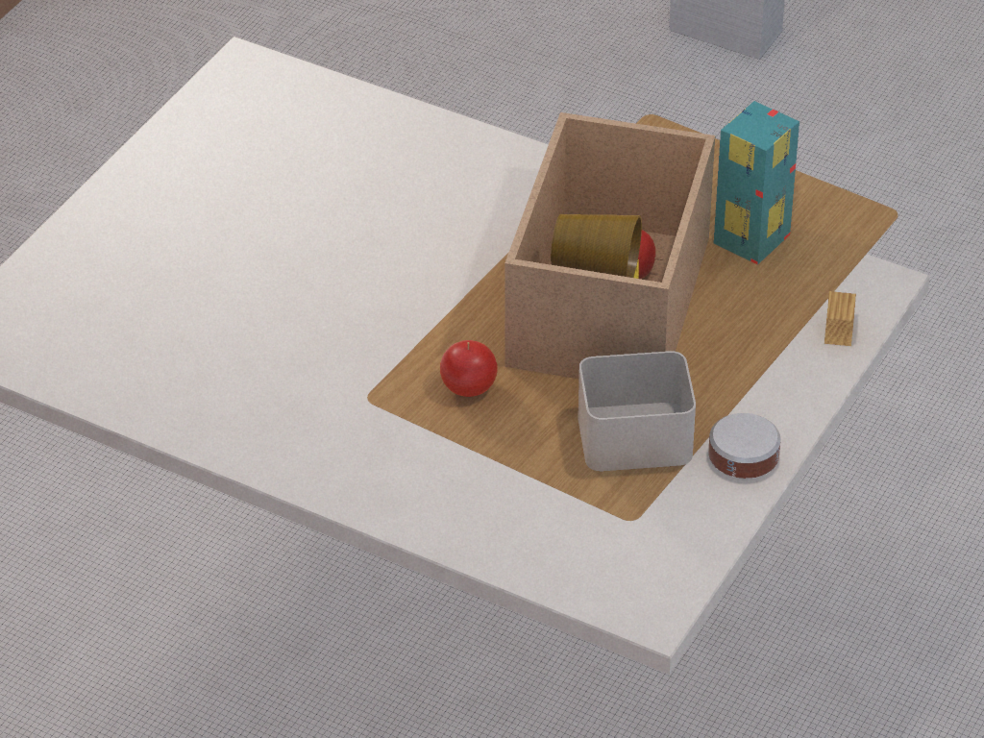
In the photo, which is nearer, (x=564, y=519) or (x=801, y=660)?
(x=564, y=519)

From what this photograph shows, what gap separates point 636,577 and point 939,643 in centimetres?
110.0

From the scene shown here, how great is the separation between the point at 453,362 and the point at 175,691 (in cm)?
95.9

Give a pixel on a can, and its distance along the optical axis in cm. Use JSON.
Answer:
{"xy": [744, 446], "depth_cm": 361.0}

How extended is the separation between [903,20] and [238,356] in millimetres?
2198

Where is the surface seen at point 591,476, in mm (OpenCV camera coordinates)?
(119, 128, 3623)

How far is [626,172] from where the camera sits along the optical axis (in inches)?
153.04

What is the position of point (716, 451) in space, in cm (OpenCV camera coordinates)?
(26.7, 9.8, 361.0)

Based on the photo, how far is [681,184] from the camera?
387.9 centimetres

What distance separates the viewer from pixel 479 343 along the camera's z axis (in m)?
3.706

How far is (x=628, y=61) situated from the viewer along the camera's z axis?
5.502 metres

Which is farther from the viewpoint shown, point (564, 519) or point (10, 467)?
point (10, 467)

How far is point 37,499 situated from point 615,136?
1301 mm

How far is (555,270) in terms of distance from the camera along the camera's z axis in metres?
3.637

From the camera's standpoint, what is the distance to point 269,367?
3763 millimetres

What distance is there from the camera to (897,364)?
4913 millimetres

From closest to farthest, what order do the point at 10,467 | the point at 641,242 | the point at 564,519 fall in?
the point at 564,519 → the point at 641,242 → the point at 10,467

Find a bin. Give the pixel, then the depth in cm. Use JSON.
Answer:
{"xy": [636, 410], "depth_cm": 370.1}

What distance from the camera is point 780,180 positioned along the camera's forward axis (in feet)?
12.618
